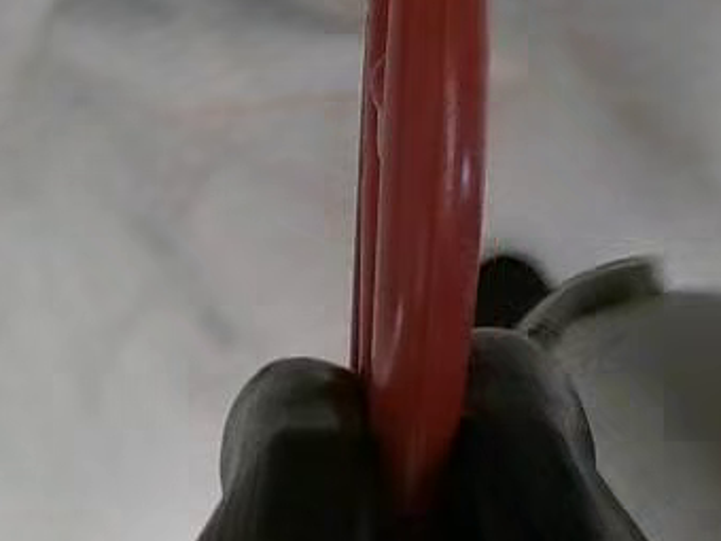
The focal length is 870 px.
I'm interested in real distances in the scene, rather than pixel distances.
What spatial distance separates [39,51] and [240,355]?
0.260m

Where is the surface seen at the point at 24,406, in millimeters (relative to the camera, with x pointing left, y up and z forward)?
(255, -103, 637)

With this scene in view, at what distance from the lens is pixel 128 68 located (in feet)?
2.012

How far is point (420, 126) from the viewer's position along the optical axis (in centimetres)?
6.5

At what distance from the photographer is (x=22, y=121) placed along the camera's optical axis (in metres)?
0.624

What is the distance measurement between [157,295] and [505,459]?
0.578m

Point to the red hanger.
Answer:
(429, 149)

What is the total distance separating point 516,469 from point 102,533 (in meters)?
0.636

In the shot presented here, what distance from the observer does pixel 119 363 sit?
0.627 metres

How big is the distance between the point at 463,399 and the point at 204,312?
1.841 ft

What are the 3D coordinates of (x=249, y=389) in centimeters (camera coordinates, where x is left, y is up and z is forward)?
(1.1, -1.2, 8.3)

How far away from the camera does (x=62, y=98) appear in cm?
61.9

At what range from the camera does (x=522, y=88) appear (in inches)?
23.24

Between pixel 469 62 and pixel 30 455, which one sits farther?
pixel 30 455

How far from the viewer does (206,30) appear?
60.7 cm

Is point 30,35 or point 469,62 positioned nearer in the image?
point 469,62

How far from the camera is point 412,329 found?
0.068 m
